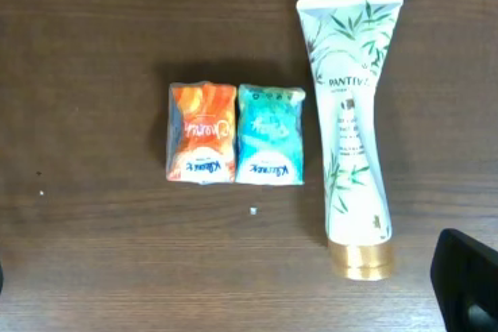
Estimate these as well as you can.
Moving sideways at a steady speed, the tube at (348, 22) would exit the picture slowest by heading which way, right or left?
left
If a robot asked for the rightmost of the tube and the orange tissue pack picked the tube, did it make a mistake?
no
